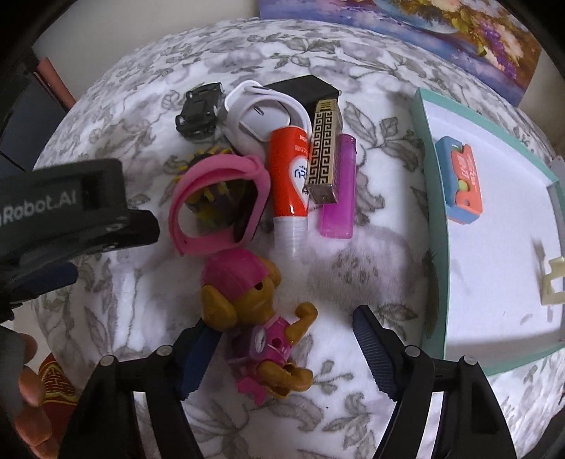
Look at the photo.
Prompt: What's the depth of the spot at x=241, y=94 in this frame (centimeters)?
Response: That's 10.0 centimeters.

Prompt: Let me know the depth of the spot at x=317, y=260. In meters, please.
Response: The depth is 0.126 meters.

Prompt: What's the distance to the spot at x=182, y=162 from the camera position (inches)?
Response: The depth is 6.0 inches.

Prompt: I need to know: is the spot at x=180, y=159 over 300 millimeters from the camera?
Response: no

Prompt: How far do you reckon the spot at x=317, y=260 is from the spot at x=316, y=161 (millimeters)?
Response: Looks like 57 millimeters.

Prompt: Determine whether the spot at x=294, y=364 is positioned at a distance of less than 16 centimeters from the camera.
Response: yes

